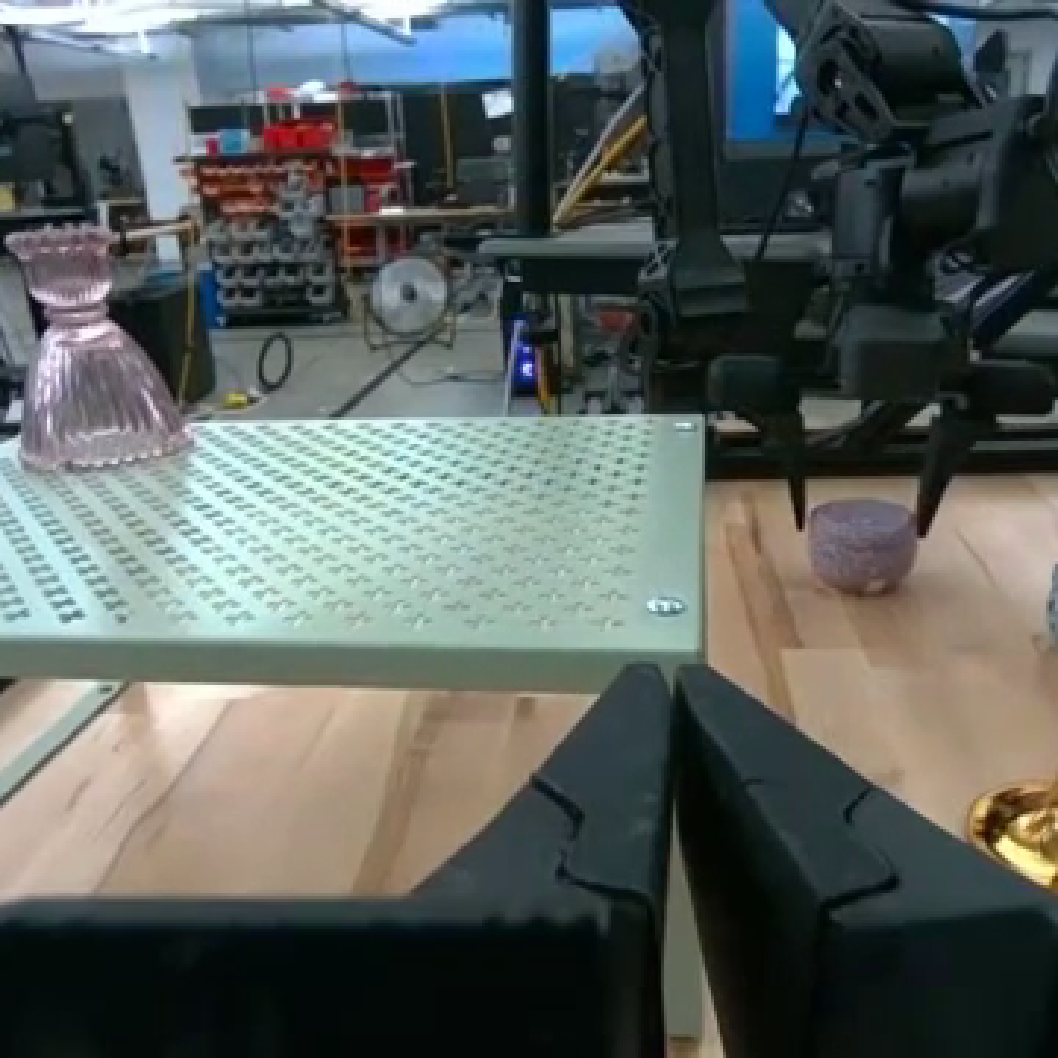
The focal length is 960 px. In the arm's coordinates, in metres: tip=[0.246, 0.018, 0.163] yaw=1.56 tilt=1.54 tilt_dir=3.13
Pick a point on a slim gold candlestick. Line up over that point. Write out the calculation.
Slim gold candlestick: pixel (1050, 827)
Going straight down, the gripper lands: below the image
Gap right in the image: about 0.145 m
Gap up in the image: about 0.178 m
Image right, in the arm's axes = (cos(yaw), sin(yaw)) = (cos(1.56), sin(1.56)) = (0.011, 1.000)
Image up, in the arm's axes = (-sin(yaw), cos(yaw)) = (-1.000, 0.011)
Move = gap right * image right + gap up * image up = 0.145 * (0.011, 1.000) + 0.178 * (-1.000, 0.011) = (-0.176, 0.147) m
New position = tip + move = (0.246, 0.018) + (-0.176, 0.147) = (0.070, 0.165) m
Length of the move = sqrt((-0.176)^2 + 0.147^2) = 0.229 m
Lined up before the move (within 0.02 m)? 0.229 >= 0.02, so no
